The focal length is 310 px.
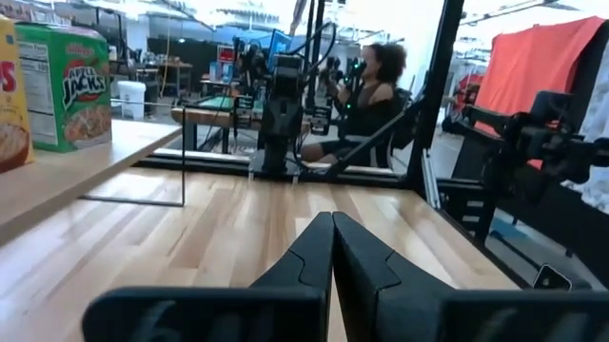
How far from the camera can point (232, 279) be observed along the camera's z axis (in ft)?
1.28

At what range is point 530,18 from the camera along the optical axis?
11.772 feet

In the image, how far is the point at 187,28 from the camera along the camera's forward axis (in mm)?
4233

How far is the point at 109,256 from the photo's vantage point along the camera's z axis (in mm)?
403

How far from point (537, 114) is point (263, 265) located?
28.96 inches

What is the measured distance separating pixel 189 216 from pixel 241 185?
0.18 meters

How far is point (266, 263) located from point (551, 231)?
2.92 metres

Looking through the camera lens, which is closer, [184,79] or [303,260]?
[303,260]

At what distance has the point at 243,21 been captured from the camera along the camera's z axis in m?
4.10

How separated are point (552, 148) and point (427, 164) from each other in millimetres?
258

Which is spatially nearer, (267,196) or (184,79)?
(267,196)

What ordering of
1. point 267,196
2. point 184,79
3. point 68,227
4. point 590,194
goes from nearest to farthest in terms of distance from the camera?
point 68,227
point 267,196
point 590,194
point 184,79

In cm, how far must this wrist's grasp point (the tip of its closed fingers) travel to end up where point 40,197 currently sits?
23.7

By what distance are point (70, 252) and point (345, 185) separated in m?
0.57

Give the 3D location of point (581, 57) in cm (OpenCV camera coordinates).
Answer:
(208.4, -88.1, 230.8)

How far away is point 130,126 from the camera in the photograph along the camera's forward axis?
18.90 inches

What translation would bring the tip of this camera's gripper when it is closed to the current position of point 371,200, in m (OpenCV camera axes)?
(0.140, 0.043, 0.600)

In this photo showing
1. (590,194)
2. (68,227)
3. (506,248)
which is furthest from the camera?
(506,248)

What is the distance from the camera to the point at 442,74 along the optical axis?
0.72 m

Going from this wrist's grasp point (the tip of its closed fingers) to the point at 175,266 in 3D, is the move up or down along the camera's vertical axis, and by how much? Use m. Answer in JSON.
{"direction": "down", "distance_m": 0.102}

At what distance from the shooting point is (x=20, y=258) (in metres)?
0.38

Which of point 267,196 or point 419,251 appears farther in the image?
point 267,196

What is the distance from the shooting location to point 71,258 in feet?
1.28

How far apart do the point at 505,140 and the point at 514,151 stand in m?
0.04

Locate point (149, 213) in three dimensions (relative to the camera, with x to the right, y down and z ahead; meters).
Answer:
(-0.272, 0.069, 0.533)

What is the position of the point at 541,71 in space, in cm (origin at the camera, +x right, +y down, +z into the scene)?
(196.2, -85.2, 253.8)

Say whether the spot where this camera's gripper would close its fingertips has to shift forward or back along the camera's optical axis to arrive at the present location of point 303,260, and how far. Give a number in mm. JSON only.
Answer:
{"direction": "back", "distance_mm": 41}
